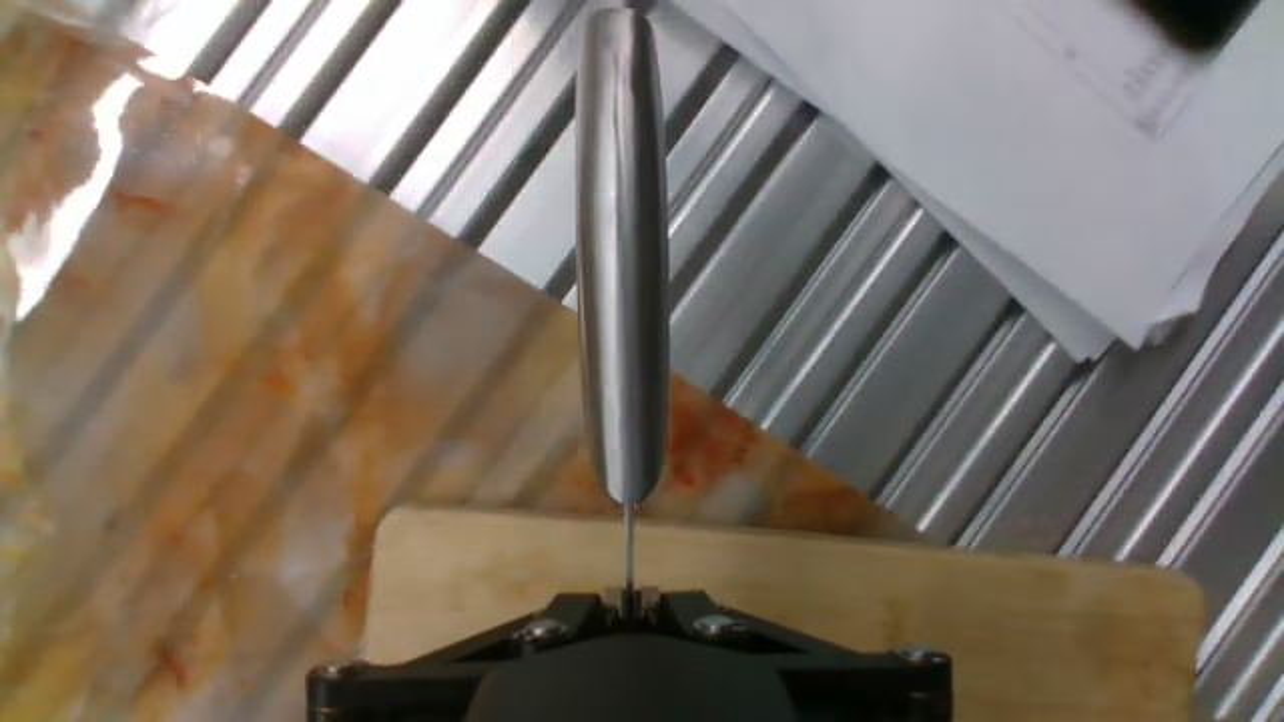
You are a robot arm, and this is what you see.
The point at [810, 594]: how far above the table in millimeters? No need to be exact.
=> around 20mm
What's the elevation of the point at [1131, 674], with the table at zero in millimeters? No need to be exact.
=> around 21mm
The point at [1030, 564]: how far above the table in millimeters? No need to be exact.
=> around 17mm
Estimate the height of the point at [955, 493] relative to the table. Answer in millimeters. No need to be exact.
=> around 0mm
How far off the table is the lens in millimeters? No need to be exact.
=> around 369mm
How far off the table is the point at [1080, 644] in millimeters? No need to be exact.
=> around 21mm
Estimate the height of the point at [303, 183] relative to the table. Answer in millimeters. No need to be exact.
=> around 0mm
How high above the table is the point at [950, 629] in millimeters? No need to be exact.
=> around 21mm
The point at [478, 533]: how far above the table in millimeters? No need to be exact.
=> around 19mm
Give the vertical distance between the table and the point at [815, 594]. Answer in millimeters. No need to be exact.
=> around 20mm
